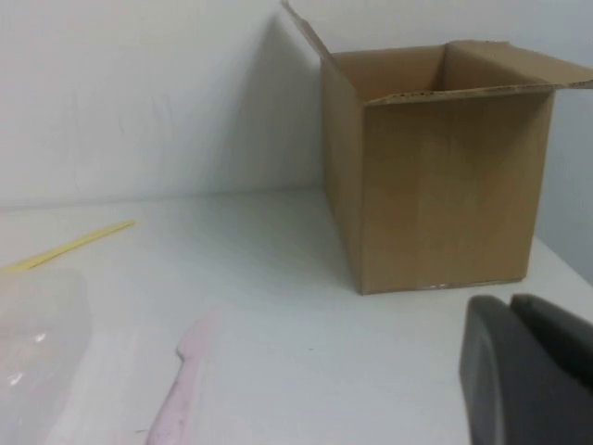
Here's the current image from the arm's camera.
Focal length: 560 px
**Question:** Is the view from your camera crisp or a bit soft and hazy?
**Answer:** It looks a bit soft and hazy, with some objects washed out against the white surface.

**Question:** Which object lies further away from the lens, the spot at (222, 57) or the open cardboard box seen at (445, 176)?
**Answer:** the spot at (222, 57)

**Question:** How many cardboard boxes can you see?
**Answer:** There is one cardboard box.

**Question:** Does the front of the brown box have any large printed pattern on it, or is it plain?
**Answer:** The front of the brown box is plain, with no large printed pattern.

